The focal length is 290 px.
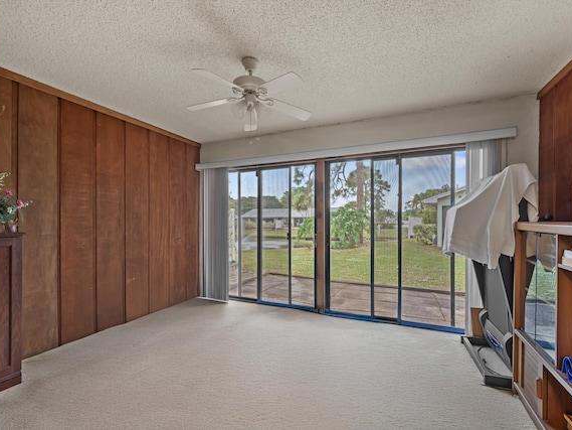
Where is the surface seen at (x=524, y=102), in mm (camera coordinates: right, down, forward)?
(2456, -1160, 2956)

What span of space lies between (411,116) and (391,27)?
5.67 feet

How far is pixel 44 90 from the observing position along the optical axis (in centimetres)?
286

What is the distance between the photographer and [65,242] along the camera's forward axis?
3114mm

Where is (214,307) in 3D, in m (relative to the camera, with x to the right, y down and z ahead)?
(-1.04, 1.36, 4.35)

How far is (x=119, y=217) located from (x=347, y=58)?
3.14m

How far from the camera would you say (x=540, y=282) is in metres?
1.93

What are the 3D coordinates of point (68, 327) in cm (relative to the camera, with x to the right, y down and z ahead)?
(-227, 118, 314)

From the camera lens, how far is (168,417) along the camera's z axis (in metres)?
1.98

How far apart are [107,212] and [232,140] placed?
2.09 metres

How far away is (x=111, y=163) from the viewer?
3.55 meters

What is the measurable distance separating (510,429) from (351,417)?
3.25 feet

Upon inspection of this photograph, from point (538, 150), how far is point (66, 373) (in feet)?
15.9

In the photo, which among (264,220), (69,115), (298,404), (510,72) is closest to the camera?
(298,404)

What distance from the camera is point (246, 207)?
478cm

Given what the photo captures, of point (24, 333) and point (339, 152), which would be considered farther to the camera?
point (339, 152)

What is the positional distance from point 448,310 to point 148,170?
4229mm

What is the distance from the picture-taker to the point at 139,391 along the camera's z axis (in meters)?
2.27

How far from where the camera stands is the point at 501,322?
101 inches

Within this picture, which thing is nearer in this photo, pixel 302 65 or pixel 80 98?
pixel 302 65

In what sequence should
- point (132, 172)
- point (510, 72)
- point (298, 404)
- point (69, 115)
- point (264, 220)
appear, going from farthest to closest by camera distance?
point (264, 220) → point (132, 172) → point (69, 115) → point (510, 72) → point (298, 404)

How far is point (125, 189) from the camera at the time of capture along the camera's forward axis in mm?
3728

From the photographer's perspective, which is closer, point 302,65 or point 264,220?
point 302,65
